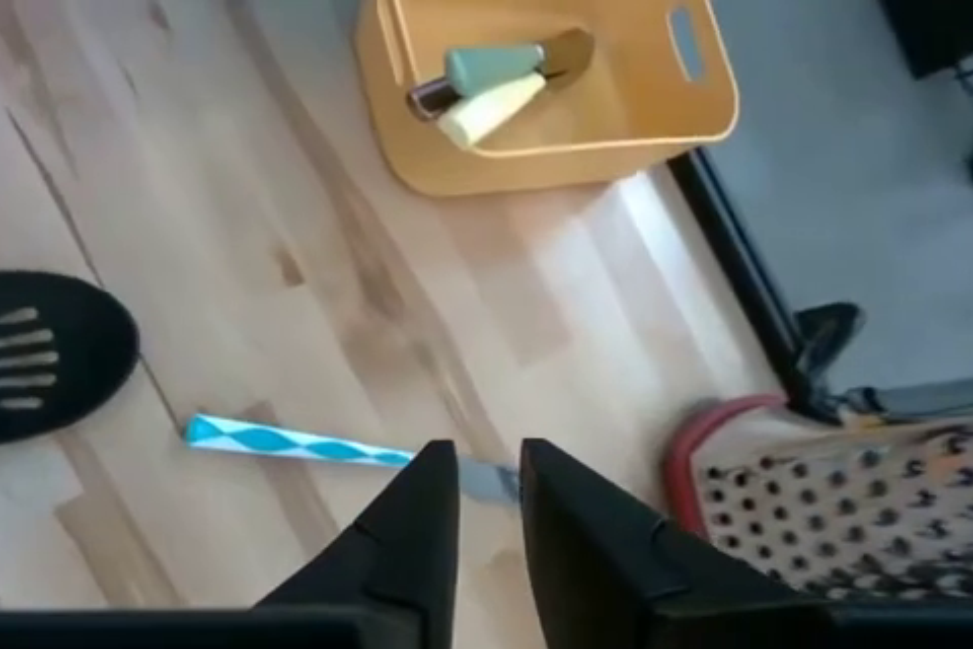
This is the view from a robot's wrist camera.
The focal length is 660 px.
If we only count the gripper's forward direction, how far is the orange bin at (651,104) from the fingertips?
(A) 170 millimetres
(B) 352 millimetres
(B)
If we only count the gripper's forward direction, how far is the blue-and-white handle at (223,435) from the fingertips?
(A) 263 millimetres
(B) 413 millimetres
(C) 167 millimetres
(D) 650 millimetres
(C)
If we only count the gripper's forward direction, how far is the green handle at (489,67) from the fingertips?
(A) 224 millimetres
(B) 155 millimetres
(A)
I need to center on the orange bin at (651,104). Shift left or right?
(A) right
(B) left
(A)
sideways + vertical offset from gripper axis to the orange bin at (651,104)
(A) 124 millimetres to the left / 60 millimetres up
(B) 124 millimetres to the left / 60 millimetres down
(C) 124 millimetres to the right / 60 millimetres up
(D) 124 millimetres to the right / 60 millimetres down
(C)
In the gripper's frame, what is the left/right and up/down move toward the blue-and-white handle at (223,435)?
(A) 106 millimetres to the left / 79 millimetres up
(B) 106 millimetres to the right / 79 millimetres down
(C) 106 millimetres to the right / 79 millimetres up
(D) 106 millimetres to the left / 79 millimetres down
(D)
